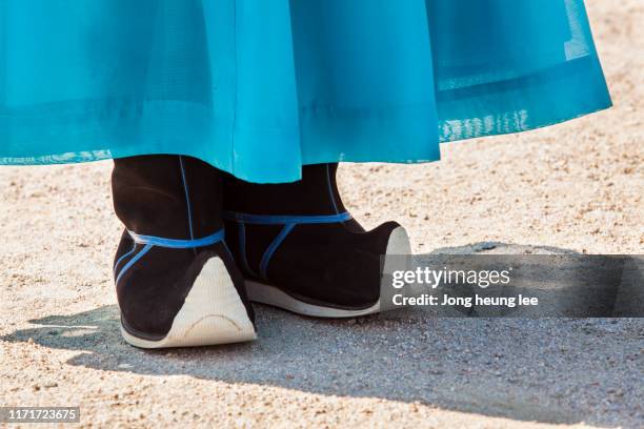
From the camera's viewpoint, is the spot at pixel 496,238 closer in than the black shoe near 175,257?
no
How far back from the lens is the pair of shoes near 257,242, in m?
That's 1.78 metres.
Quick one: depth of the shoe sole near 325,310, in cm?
The depth is 174 centimetres.
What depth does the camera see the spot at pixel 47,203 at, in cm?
229 centimetres from the camera.
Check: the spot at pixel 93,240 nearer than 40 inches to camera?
no
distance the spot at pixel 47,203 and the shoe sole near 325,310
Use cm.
Approximately 69 centimetres.
